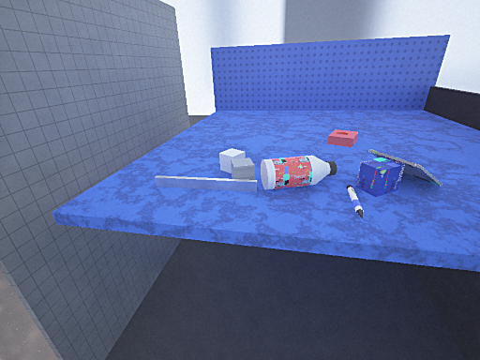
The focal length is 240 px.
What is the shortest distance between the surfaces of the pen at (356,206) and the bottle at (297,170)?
around 3.3cm
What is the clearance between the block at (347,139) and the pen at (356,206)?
around 28.0cm
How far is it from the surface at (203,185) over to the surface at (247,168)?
around 9.7cm
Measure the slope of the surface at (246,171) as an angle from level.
around 89 deg
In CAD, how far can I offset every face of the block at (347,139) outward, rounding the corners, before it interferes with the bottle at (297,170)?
around 24.6cm
